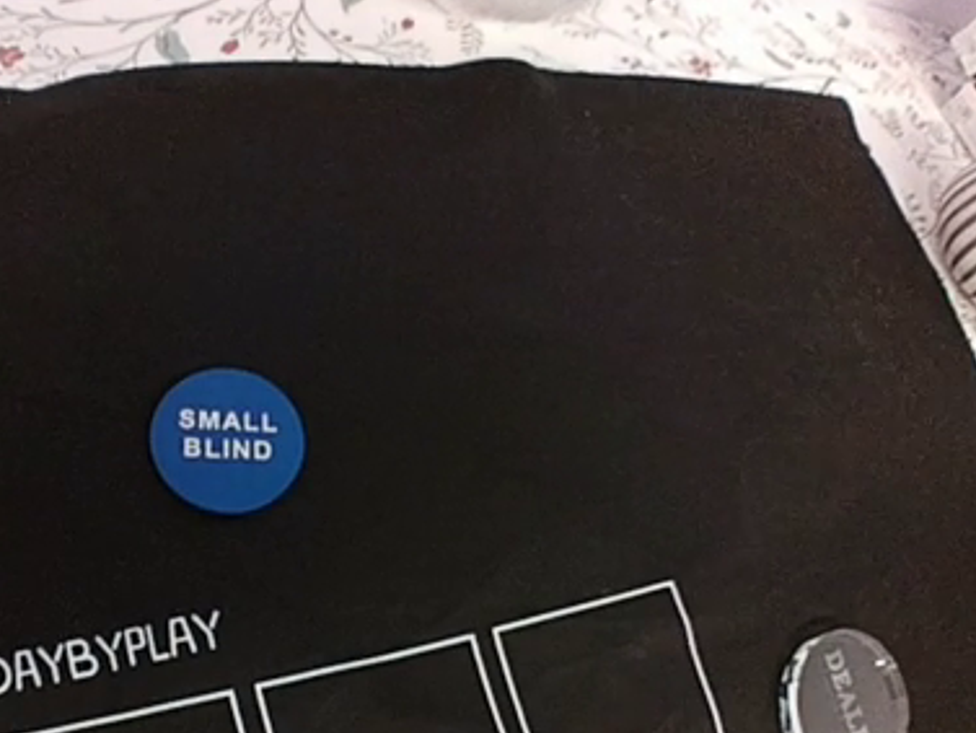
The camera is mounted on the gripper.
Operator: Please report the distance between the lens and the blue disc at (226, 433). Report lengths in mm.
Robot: 271
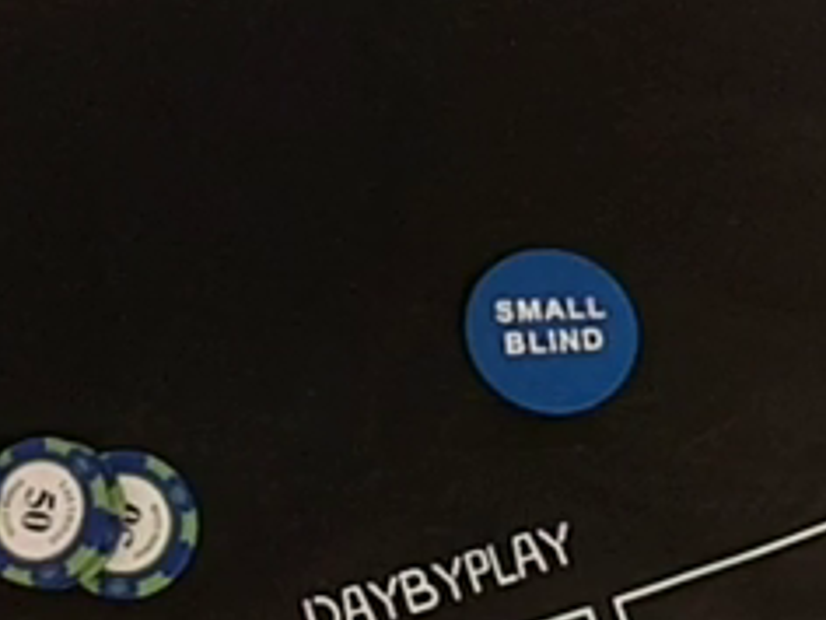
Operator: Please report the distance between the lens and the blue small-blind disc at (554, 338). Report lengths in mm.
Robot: 332
